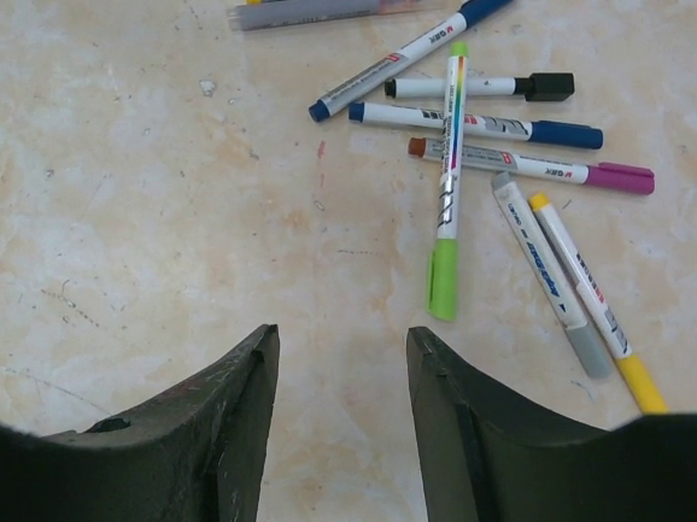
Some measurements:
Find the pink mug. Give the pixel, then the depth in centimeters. Pink mug not visible.
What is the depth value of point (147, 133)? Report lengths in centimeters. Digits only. 24.5
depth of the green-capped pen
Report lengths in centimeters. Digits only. 23.9
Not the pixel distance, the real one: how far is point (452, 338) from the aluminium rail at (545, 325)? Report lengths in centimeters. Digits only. Not in this picture.
